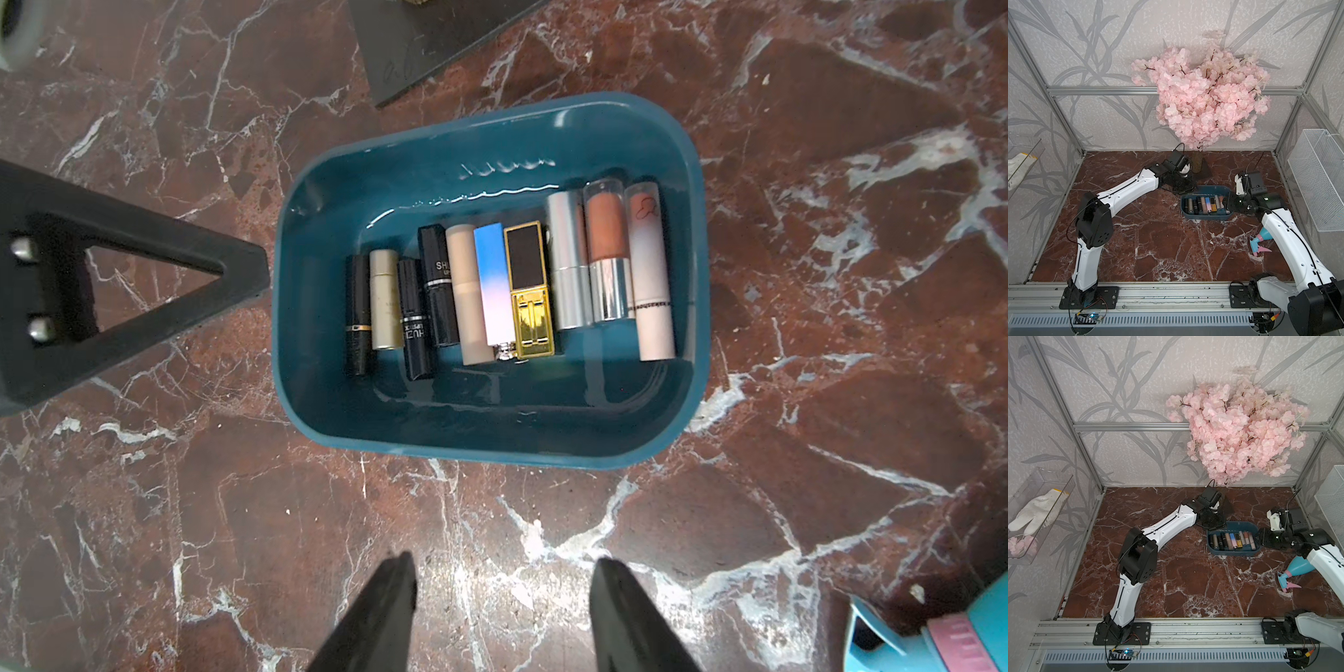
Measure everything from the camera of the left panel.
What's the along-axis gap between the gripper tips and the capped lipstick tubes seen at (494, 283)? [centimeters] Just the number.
19.0

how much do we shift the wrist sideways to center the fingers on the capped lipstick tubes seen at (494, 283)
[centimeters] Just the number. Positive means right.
-0.5

